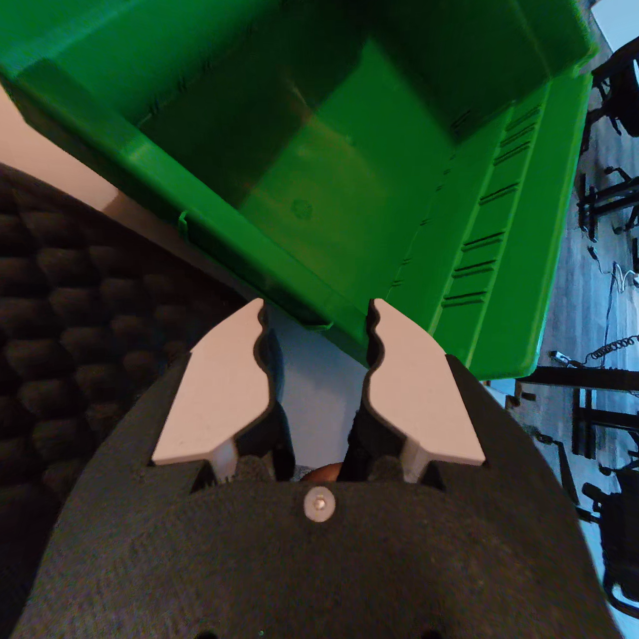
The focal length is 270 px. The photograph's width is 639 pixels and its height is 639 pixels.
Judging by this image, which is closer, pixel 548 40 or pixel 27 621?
pixel 27 621

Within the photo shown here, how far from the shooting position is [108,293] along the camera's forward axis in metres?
0.114

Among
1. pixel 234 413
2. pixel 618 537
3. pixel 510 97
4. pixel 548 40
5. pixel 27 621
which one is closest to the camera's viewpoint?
pixel 27 621

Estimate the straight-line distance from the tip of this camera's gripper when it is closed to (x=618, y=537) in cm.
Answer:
184.7

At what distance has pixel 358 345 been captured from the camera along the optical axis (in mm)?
135

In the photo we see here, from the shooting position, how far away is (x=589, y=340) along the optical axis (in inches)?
82.56

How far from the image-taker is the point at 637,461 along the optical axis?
2.070 metres

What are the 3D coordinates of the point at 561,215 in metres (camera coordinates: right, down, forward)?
(0.137, -0.059, 0.152)

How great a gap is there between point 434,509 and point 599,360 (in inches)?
114.25

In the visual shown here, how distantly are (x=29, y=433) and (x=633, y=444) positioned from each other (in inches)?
141.52

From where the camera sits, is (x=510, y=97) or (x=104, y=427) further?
(x=510, y=97)

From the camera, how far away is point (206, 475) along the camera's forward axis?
0.061 metres

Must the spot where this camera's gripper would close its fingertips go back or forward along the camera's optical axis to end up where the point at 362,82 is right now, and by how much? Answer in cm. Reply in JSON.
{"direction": "forward", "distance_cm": 7.7}

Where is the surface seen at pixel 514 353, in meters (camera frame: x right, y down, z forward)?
(0.093, 0.016, 0.128)

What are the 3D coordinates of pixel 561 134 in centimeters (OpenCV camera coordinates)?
(16.3, -12.5, 18.1)

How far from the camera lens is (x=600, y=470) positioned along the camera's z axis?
188.9cm

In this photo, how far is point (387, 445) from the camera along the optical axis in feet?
0.228

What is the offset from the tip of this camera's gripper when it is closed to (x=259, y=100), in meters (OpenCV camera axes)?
(-0.039, -0.134, 0.030)

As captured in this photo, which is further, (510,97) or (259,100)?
(510,97)

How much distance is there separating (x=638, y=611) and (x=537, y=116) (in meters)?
2.072

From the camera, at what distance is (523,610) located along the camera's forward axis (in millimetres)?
39

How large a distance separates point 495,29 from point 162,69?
0.834ft

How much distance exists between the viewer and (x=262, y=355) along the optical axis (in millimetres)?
101

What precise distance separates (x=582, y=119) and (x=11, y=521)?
1.186ft

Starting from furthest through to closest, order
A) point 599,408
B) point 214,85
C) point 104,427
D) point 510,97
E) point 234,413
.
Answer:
point 599,408, point 510,97, point 214,85, point 104,427, point 234,413

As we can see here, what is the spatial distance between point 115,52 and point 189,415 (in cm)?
13.8

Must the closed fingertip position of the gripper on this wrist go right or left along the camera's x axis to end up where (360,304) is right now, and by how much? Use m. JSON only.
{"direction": "right", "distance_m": 0.031}
